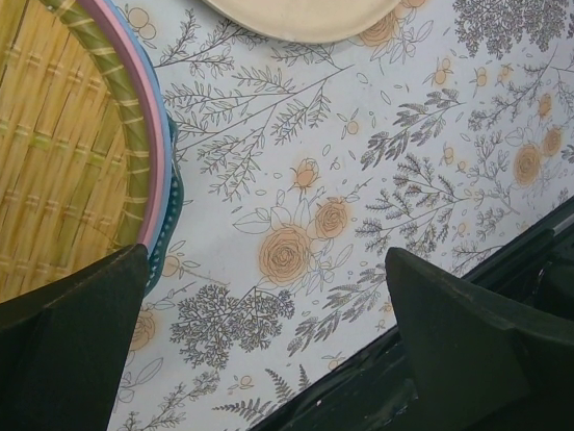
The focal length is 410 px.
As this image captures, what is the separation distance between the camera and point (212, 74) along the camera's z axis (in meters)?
0.23

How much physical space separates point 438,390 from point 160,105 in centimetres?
15.0

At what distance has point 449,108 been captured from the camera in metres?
0.32

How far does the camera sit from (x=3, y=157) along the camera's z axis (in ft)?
0.52

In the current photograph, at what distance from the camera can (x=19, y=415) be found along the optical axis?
74 millimetres

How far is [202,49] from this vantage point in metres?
0.22

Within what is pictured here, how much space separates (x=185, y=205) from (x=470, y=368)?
17.8 centimetres

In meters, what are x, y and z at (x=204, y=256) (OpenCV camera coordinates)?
(-0.050, 0.025, 0.247)

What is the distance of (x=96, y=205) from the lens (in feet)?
0.58

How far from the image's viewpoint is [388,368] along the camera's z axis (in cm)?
35.2

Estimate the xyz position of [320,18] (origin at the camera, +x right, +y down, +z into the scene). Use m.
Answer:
(0.020, -0.118, 0.242)

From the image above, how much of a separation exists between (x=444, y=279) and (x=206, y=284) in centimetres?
17.0

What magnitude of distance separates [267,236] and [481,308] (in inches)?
7.24

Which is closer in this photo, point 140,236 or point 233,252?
point 140,236

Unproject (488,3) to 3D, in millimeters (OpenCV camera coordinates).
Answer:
(158, -166, 320)

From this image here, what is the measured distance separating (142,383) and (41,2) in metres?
0.21

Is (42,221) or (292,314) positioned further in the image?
(292,314)

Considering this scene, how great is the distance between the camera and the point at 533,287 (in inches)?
16.64

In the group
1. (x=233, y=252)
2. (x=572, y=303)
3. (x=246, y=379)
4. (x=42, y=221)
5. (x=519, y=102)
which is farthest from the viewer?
(x=572, y=303)

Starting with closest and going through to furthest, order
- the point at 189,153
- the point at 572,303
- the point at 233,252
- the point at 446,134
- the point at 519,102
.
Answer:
1. the point at 189,153
2. the point at 233,252
3. the point at 446,134
4. the point at 519,102
5. the point at 572,303

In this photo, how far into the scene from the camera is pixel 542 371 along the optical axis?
0.221 feet

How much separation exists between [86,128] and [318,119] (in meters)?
0.15

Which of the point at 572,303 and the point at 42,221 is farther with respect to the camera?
the point at 572,303
